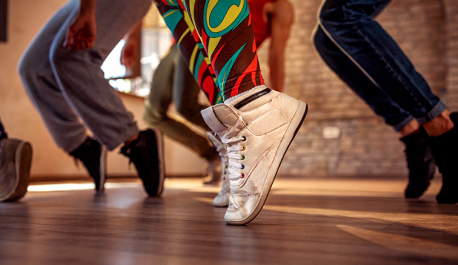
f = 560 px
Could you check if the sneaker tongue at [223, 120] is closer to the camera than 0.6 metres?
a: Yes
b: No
b
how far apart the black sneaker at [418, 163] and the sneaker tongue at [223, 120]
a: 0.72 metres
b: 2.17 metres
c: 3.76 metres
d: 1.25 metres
a
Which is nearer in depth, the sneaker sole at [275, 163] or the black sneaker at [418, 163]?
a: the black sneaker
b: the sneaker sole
b
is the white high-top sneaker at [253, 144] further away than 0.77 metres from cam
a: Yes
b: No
a
